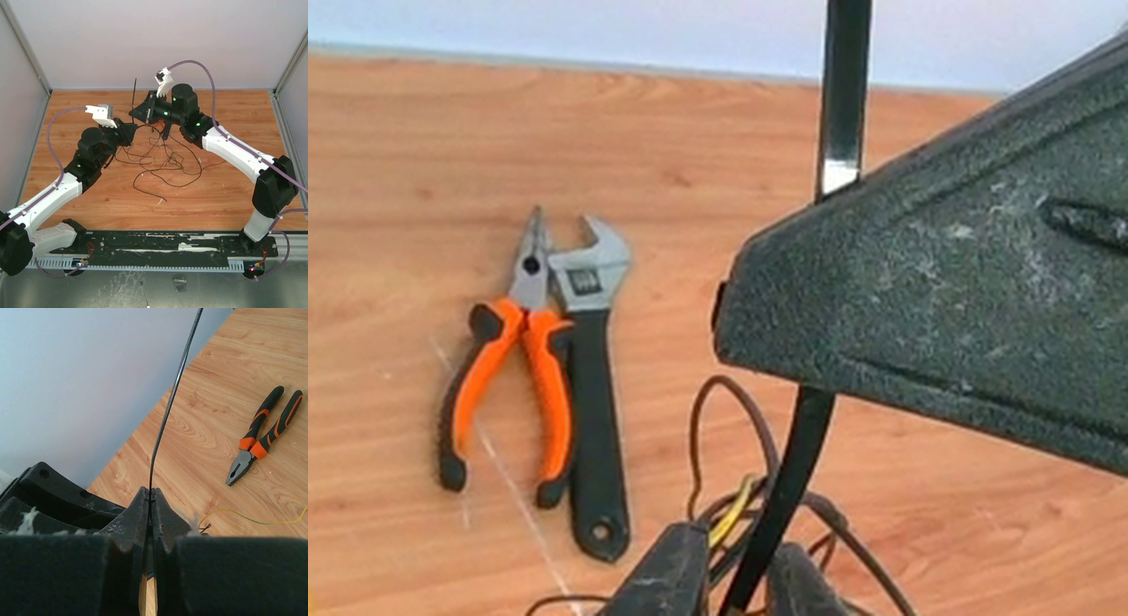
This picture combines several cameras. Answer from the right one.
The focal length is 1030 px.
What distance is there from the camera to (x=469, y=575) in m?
0.398

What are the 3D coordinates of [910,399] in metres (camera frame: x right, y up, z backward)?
(0.020, -0.010, -0.108)

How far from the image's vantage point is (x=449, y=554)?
40.0cm

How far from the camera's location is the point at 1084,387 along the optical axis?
0.357ft

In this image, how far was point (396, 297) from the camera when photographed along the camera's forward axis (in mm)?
470

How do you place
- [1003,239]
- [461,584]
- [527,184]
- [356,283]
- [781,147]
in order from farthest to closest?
1. [781,147]
2. [527,184]
3. [356,283]
4. [461,584]
5. [1003,239]

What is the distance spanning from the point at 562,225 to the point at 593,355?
89mm

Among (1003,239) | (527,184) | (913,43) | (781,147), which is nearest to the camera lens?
(1003,239)

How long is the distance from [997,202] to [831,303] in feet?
0.064

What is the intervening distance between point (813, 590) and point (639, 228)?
0.458 meters

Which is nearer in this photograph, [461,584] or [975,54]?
[461,584]

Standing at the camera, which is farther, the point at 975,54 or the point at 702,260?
the point at 975,54

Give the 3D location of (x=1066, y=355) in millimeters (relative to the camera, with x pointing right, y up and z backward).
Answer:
(37, -5, -108)

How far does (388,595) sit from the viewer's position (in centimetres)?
38.0

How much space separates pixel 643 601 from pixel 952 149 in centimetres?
5.7

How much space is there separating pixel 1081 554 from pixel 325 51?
480 mm

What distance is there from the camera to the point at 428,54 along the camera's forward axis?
0.606 meters

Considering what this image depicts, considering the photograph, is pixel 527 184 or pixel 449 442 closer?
pixel 449 442

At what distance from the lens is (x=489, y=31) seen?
0.616 m

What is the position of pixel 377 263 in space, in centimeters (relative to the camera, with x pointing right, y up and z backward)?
(-15.6, 2.0, -47.9)

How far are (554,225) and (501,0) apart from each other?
15.0 centimetres

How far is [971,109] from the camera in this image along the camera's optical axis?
2.598 ft

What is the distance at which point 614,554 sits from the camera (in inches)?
16.71
